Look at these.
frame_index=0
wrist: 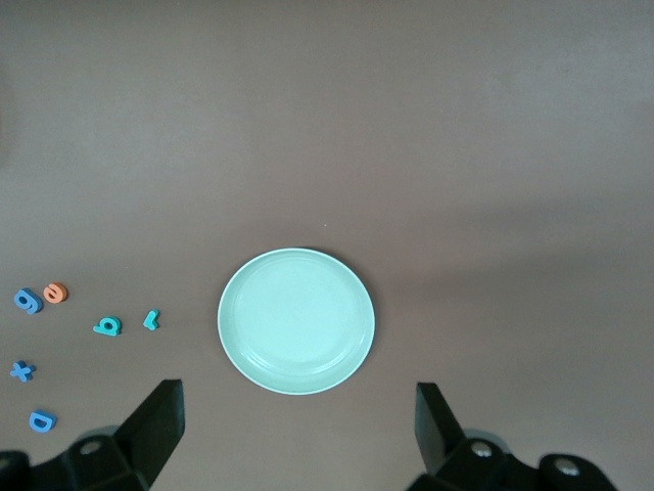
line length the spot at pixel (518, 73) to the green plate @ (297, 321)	16 in
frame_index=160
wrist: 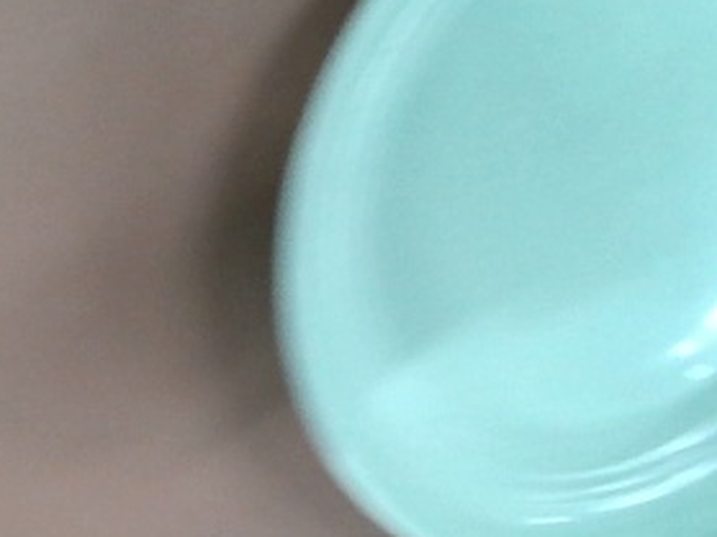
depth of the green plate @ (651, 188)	10 in
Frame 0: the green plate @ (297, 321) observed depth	21 in
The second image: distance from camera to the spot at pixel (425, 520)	10 in
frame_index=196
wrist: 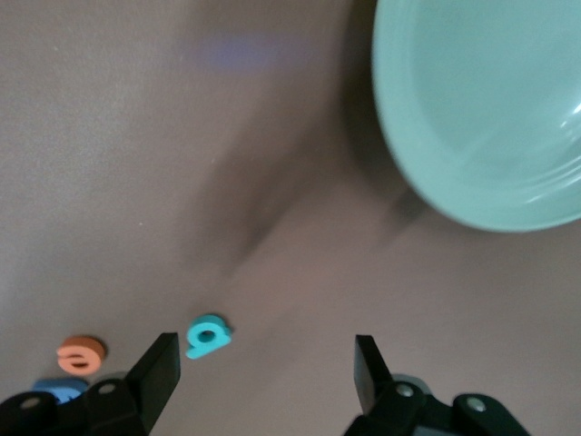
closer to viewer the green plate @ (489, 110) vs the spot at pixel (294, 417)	The green plate @ (489, 110)
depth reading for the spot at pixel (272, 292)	9 in
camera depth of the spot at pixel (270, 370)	10 in
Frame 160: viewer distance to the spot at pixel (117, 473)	10 in
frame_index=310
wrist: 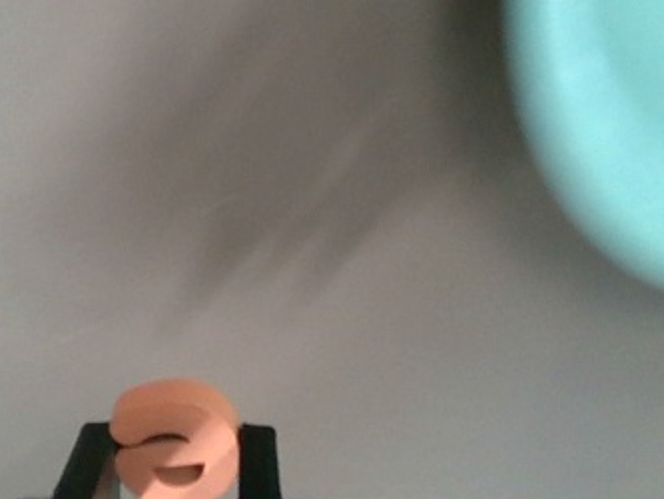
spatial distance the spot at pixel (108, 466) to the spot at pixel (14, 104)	4 in
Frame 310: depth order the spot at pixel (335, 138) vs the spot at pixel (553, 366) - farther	The spot at pixel (553, 366)
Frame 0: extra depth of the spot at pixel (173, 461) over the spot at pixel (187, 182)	4 in
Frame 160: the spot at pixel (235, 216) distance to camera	9 in
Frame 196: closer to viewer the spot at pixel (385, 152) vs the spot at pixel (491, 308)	The spot at pixel (385, 152)
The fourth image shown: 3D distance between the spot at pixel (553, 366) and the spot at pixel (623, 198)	3 in
